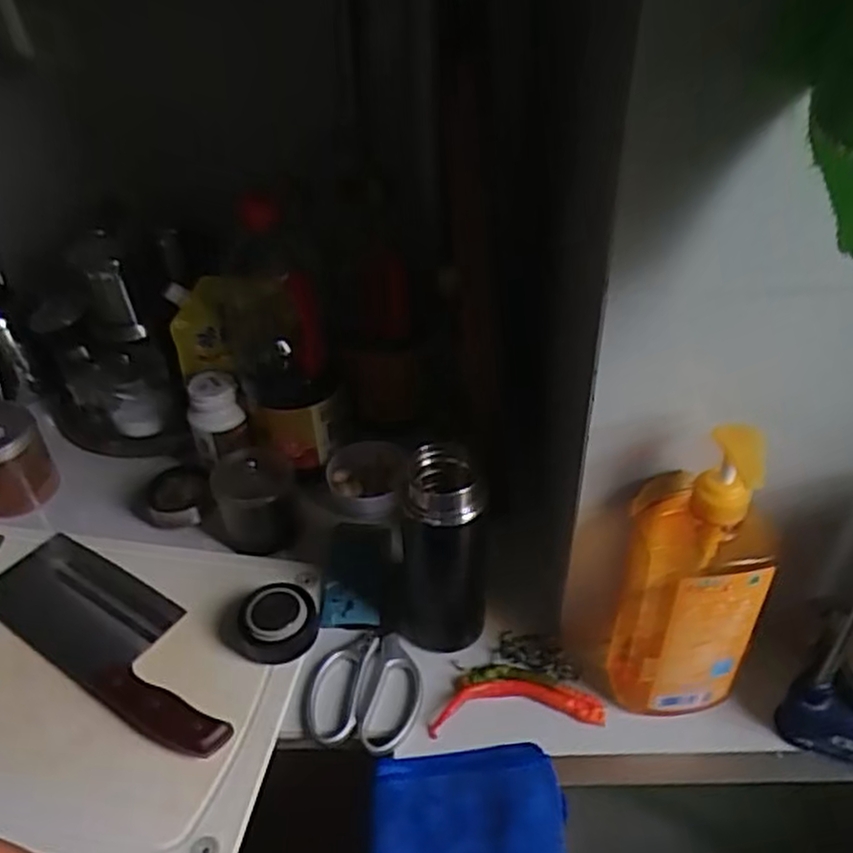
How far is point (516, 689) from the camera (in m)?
0.599
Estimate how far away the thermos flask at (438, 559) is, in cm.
61.5
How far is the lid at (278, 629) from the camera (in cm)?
64.8
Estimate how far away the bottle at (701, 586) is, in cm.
54.9
